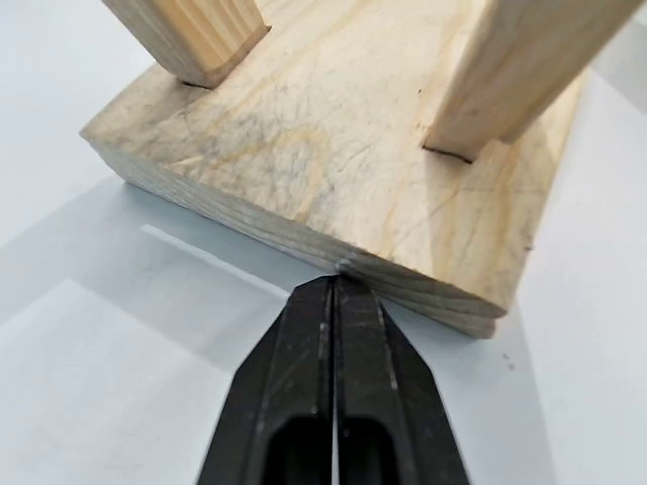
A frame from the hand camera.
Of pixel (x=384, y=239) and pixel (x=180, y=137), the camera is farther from pixel (x=180, y=137).
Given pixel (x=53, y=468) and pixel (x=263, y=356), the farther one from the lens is pixel (x=53, y=468).
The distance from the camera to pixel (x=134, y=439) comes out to 86 mm.
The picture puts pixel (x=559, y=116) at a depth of 95 mm.
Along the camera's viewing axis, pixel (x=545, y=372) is 84 mm out.
